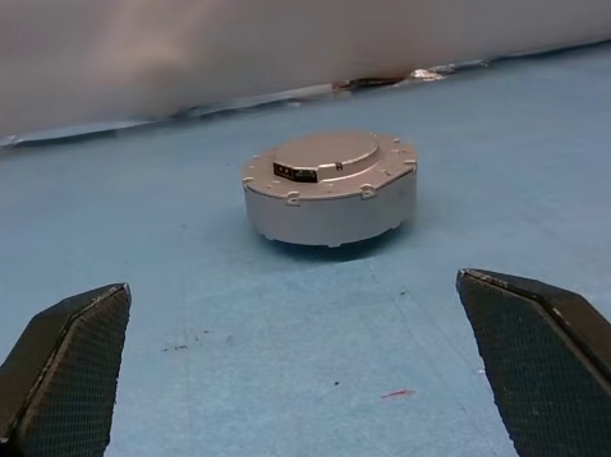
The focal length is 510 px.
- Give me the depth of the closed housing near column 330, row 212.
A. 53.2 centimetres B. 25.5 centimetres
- B
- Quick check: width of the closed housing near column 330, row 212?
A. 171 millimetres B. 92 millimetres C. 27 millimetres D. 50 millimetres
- B
